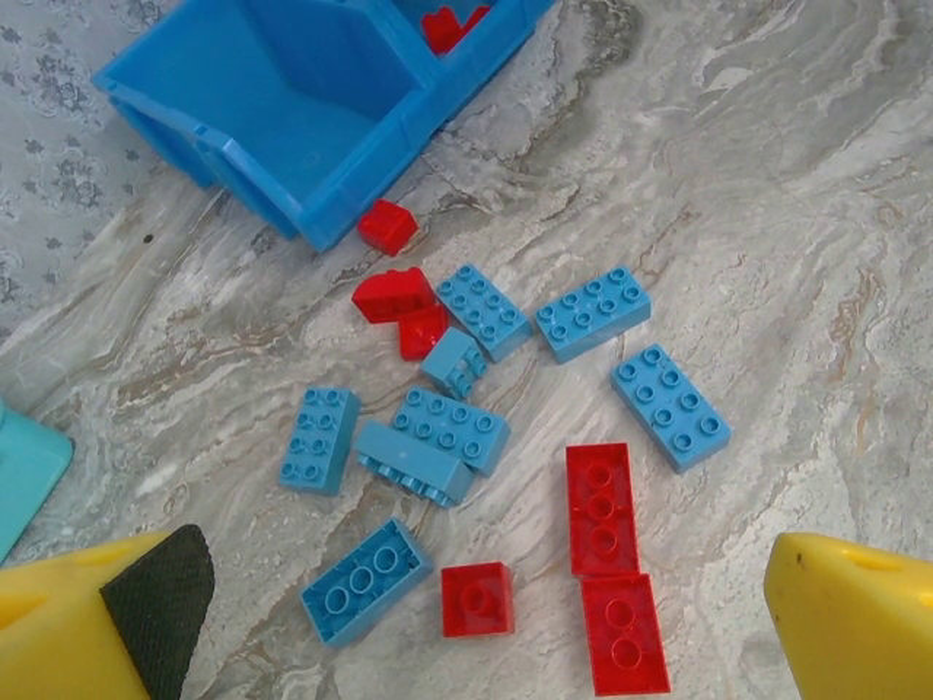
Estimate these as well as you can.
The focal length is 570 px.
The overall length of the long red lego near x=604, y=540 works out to 63 millimetres.
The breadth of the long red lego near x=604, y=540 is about 31 millimetres.
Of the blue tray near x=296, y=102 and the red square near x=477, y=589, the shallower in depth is the red square.
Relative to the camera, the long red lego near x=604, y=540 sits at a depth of 277 millimetres.
